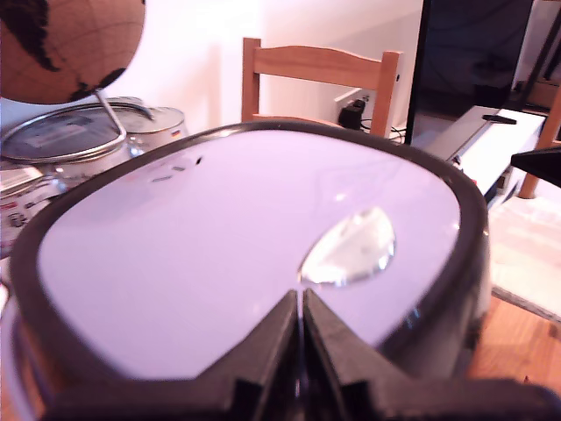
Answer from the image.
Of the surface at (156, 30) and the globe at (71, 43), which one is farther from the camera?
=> Comparing how far the globe at (71, 43) and the surface at (156, 30) are from the camera, the farther is the surface at (156, 30).
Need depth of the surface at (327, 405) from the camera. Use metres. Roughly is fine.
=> From the lens, the surface at (327, 405) is about 0.09 m away.
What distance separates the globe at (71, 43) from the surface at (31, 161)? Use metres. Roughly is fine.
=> The surface at (31, 161) lies at a distance from the globe at (71, 43) of about 0.14 m.
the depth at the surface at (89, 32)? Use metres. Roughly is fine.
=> The estimated depth of the surface at (89, 32) from the camera is 0.43 m.
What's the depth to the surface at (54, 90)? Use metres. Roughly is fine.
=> The surface at (54, 90) has a depth from the camera of 0.47 m.
